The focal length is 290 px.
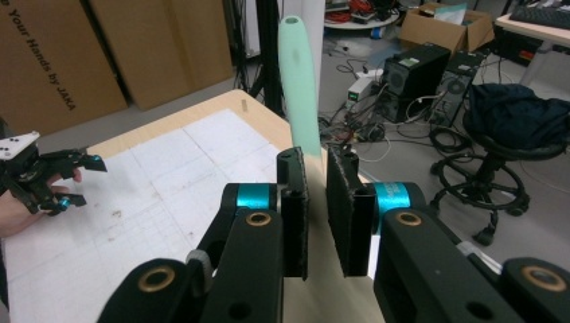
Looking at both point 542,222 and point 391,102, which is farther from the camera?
point 391,102

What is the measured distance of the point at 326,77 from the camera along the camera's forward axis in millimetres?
2221

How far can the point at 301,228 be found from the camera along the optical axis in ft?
0.255

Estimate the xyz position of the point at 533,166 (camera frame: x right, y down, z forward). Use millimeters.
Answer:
(1289, 27, 1505)

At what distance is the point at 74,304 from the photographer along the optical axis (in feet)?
1.371

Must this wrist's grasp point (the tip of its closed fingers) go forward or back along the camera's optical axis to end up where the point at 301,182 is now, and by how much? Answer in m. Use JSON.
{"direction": "back", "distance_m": 0.028}

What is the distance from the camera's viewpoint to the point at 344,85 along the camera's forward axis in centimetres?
211.8

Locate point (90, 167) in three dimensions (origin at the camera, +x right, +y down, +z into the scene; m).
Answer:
(-0.342, 0.012, 0.512)

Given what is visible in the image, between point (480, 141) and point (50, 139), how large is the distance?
7.311ft

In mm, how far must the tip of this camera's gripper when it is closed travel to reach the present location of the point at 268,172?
489

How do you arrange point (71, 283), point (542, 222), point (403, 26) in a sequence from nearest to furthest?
point (71, 283) → point (542, 222) → point (403, 26)

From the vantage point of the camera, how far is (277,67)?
1602 mm

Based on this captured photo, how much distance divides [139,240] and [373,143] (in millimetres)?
1433

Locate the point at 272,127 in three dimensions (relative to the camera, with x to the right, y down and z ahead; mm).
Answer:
(-31, -84, 728)

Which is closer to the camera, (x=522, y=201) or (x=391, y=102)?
(x=522, y=201)

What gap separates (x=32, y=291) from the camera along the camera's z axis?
0.435 metres

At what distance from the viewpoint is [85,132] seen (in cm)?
179.3

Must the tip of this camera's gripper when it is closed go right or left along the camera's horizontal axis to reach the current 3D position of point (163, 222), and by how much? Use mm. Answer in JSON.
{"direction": "left", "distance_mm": 224}

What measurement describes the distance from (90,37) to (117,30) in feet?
0.560

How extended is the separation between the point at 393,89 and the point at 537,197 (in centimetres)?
85.7

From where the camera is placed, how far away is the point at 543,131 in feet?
2.855

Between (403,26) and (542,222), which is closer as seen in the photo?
(542,222)

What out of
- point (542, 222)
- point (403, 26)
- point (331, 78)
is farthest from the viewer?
point (403, 26)

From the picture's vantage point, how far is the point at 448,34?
2098 mm

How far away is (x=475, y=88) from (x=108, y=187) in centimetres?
119.8

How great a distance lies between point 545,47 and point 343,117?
3.364 ft

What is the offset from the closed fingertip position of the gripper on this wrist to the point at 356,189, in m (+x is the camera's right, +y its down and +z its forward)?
(0.011, 0.001, -0.033)
